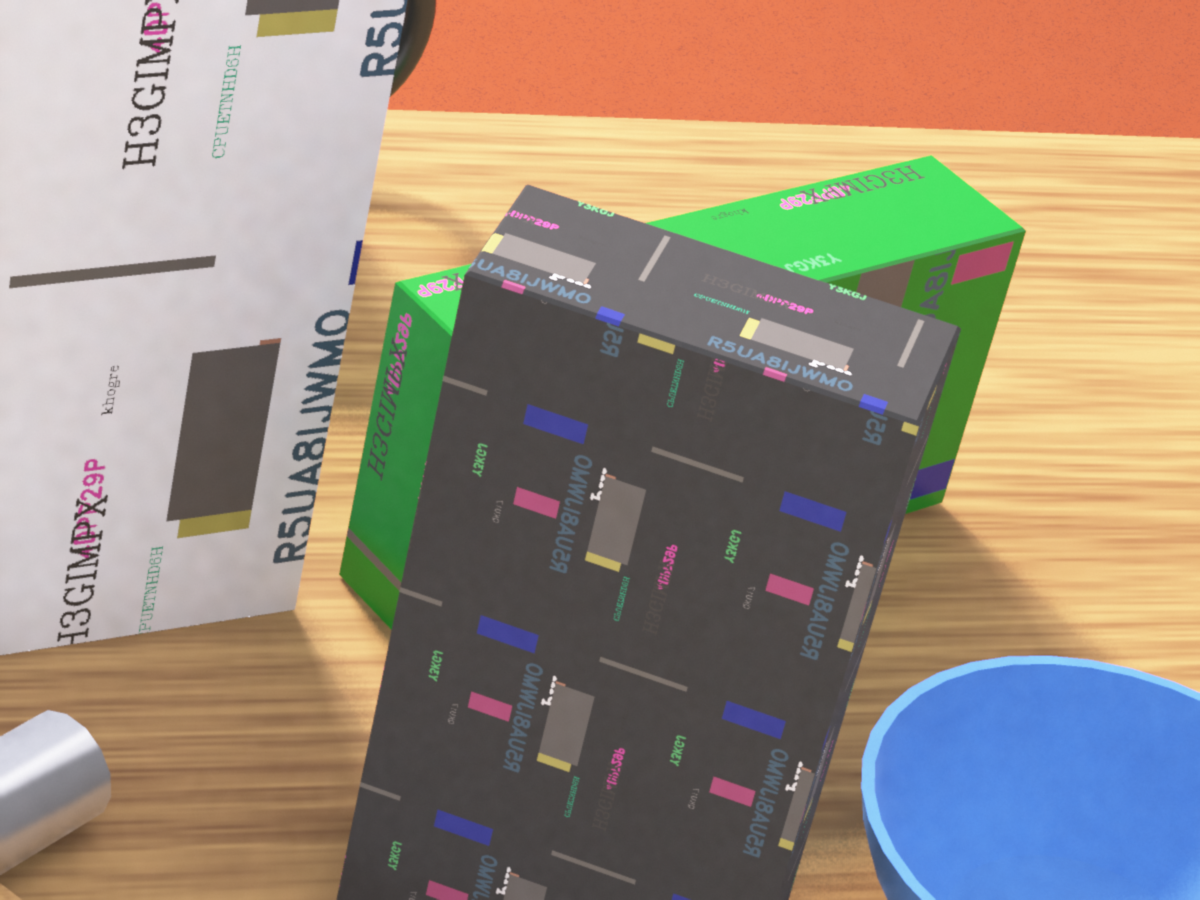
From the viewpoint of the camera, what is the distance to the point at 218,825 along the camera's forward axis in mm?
833

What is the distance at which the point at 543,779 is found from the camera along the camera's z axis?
777mm

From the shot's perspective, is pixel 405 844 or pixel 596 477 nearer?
pixel 596 477

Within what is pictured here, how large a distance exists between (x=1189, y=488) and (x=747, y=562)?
12.77 inches

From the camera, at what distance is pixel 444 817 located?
2.596 feet

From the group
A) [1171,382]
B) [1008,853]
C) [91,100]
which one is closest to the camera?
[91,100]

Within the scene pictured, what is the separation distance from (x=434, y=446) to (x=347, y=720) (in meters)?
0.149

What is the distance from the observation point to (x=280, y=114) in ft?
2.642

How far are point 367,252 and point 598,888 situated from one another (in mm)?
304

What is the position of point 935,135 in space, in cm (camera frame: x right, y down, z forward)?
(10.8, -10.2, 116.5)

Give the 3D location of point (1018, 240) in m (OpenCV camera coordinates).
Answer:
(0.110, -0.055, 0.944)

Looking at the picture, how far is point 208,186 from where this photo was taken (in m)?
0.808

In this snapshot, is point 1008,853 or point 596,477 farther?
point 1008,853

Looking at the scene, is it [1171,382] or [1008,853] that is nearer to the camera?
[1008,853]

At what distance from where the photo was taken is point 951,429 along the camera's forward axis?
976mm

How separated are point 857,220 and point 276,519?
0.563 feet

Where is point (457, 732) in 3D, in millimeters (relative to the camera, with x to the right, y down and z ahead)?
(-31, 61, 778)

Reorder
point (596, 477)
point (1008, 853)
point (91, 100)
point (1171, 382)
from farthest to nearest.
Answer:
point (1171, 382) → point (1008, 853) → point (91, 100) → point (596, 477)

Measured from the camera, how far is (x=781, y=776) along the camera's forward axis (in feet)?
2.487

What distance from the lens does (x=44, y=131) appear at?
0.779 m

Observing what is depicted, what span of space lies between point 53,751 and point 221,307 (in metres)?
0.109

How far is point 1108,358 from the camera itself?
1.074 meters

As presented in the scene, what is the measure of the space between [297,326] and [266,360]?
0.036 feet
